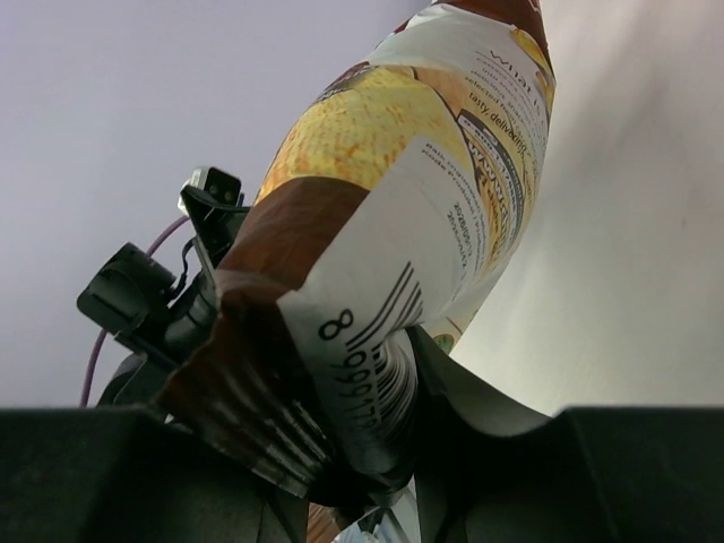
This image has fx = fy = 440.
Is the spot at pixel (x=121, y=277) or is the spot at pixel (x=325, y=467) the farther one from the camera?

the spot at pixel (x=121, y=277)

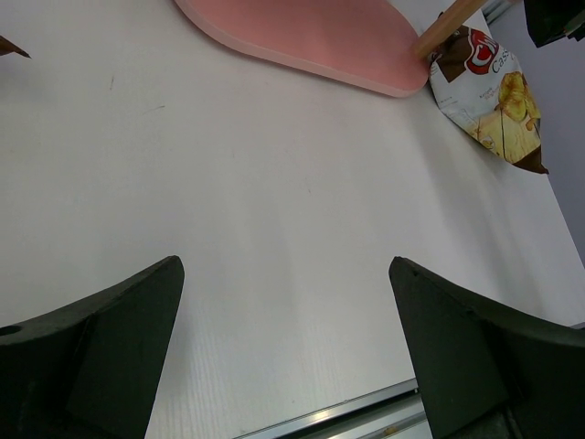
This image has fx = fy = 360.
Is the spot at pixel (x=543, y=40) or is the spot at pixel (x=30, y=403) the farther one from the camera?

the spot at pixel (x=543, y=40)

